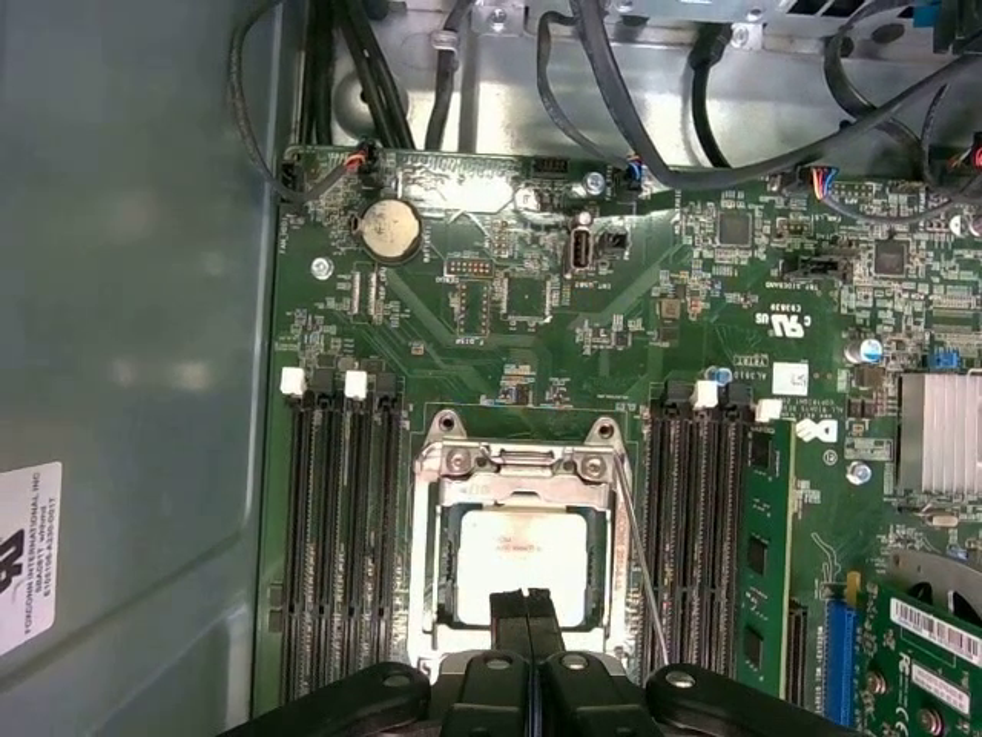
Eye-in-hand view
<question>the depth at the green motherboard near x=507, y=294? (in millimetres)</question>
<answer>215 mm from the camera.</answer>
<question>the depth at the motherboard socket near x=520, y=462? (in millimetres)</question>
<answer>208 mm from the camera.</answer>
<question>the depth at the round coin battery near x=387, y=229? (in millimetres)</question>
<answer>209 mm from the camera.</answer>
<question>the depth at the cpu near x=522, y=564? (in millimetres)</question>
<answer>204 mm from the camera.</answer>
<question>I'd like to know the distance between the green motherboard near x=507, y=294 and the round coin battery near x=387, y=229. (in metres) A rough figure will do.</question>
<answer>approx 0.05 m</answer>
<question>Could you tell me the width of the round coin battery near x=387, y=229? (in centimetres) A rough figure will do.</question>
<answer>Somewhere near 2 cm.</answer>
